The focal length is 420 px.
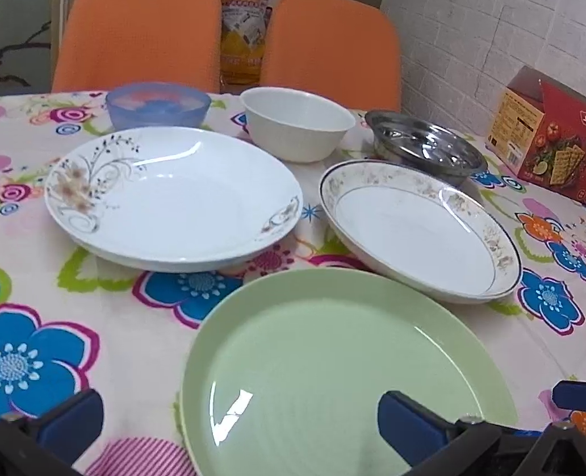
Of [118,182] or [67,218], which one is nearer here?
[67,218]

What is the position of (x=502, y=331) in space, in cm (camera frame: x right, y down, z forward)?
(16.1, 6.5, 28.8)

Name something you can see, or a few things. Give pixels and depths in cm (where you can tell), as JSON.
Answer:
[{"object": "white bowl", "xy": [297, 123]}, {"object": "blue bowl", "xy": [157, 103], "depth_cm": 41.6}, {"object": "red cracker box", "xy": [561, 140], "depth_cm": 54.4}, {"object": "green plate", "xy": [346, 374], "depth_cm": 22.5}, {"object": "steel bowl", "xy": [428, 143], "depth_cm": 48.9}, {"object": "gold-rimmed deep plate", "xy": [419, 228], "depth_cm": 37.5}]

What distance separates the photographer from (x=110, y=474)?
148 millimetres

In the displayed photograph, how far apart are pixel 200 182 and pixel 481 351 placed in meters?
0.25

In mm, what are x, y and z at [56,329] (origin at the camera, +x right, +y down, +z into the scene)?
(-128, 47, 200)

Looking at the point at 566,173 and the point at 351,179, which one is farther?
the point at 566,173

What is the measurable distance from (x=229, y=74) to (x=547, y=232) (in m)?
1.07

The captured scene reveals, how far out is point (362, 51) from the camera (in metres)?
1.00

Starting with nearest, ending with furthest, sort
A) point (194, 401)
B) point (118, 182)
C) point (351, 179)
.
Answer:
point (194, 401)
point (118, 182)
point (351, 179)

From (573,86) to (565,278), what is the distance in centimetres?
55.3

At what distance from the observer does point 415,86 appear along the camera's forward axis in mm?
1221

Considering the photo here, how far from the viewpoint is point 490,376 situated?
22.8 cm

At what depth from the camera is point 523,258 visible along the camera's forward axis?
388mm

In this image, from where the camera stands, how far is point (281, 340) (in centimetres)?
23.3

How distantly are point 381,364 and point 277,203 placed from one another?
0.14 metres

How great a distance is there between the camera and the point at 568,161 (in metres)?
0.56

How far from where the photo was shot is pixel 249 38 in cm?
122.6
